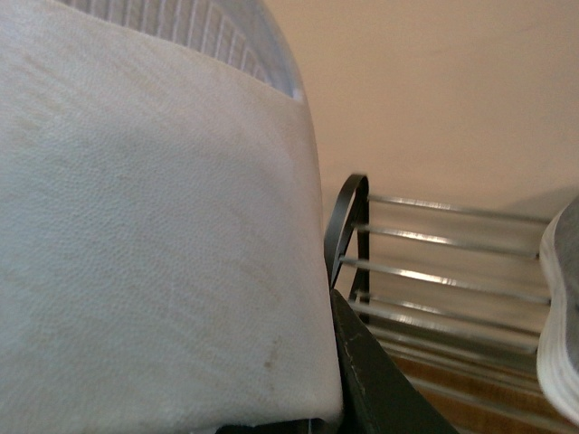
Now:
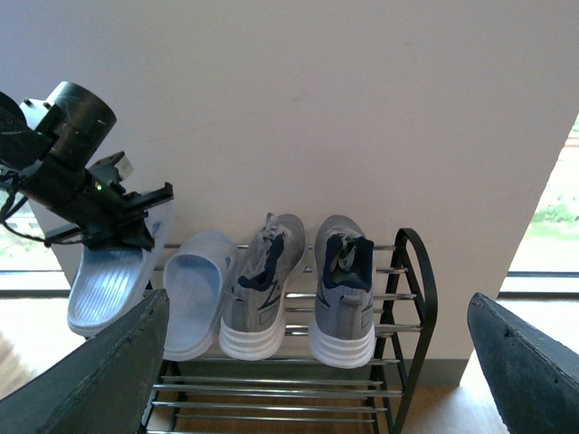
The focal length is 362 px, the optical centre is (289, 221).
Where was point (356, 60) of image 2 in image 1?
out of view
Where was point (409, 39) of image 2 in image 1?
out of view
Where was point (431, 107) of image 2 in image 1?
out of view
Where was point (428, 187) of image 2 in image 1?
out of view
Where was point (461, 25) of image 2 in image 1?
out of view
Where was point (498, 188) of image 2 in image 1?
out of view
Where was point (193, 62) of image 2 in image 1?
out of view
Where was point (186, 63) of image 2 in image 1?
out of view
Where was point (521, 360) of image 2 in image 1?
on the gripper
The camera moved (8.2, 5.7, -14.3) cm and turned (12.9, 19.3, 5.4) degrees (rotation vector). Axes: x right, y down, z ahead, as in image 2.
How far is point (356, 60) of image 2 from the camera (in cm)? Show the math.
Same point in image 1: out of view, so can't triangulate
Depth by eye ≈ 51.5 cm
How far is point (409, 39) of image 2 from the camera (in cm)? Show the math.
Same point in image 1: out of view, so can't triangulate
Depth by eye ≈ 49.8 cm
